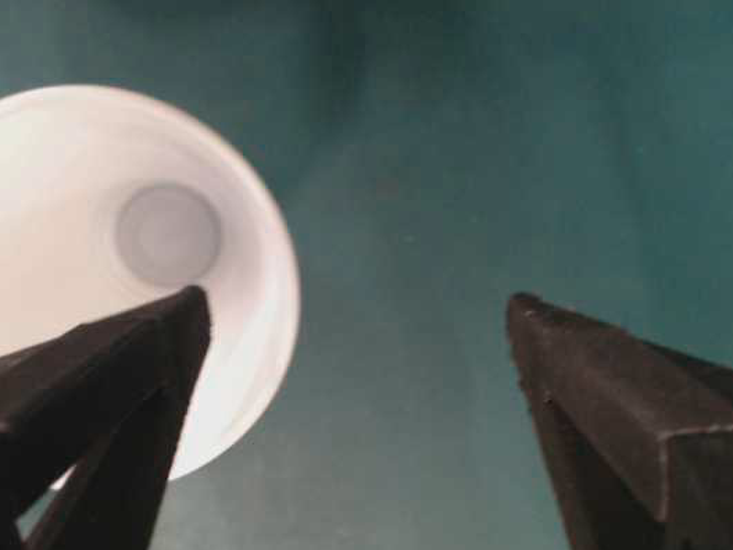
1. In this picture, how far from the camera is pixel [578, 488], in millimeters? Reply in plain English.
Around 124 millimeters.
2. Please determine how far apart pixel [578, 488] and pixel [496, 139] are. [millimeters] Reply in plain English.
I get 137 millimeters.
3. I want to know how far pixel [694, 113] is from the camera. [millimeters] Reply in plain English.
I'd say 246 millimeters.
4. the depth at pixel [465, 403], in millimeters? Reply in plain English.
259 millimeters from the camera.
5. Tell me how far into the scene pixel [547, 297] sits, measured from the camera. [millimeters] Reply in plain English.
Roughly 254 millimeters from the viewpoint.
6. Give me the range from the camera to pixel [496, 139]. [millimeters] Reply in plain English.
Depth: 244 millimeters.
7. Q: distance between pixel [99, 197] and pixel [694, 113], in millimeters? Reply in plain English.
Close to 160 millimeters.
